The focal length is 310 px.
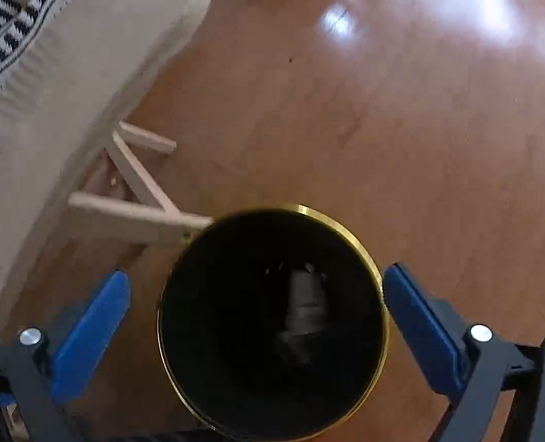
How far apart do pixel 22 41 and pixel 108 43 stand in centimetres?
99.1

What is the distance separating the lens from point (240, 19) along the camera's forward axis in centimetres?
88.3

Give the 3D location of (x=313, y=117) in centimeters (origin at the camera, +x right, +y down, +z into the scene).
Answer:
(9.4, -23.3, 67.6)

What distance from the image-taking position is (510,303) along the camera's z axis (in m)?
0.424

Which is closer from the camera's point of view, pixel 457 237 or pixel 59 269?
pixel 457 237

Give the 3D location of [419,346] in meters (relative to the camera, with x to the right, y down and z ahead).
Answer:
(0.045, 0.039, 0.083)

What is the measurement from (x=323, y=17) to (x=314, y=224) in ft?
2.402

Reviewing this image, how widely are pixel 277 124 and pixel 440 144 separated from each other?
14.49 inches

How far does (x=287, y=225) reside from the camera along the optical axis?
1.178ft

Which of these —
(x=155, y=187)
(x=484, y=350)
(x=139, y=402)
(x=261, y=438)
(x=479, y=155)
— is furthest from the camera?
(x=139, y=402)

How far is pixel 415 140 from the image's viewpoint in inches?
22.57

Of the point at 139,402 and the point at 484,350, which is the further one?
the point at 139,402

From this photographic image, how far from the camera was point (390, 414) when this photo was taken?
0.450 metres

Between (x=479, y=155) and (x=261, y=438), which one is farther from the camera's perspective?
(x=479, y=155)

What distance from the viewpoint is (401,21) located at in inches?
25.74

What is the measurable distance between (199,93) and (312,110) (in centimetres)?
36.2

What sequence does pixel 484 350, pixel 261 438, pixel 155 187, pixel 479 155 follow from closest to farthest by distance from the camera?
1. pixel 484 350
2. pixel 261 438
3. pixel 155 187
4. pixel 479 155

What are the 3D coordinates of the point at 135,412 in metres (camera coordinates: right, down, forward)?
(-0.334, 0.501, 0.633)

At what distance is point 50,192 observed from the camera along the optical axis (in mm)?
178

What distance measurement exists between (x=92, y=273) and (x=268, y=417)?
729mm

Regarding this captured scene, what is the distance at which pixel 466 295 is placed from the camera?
1.530 ft

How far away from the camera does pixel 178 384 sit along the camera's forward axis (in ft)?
0.996

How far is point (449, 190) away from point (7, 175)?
0.673 metres
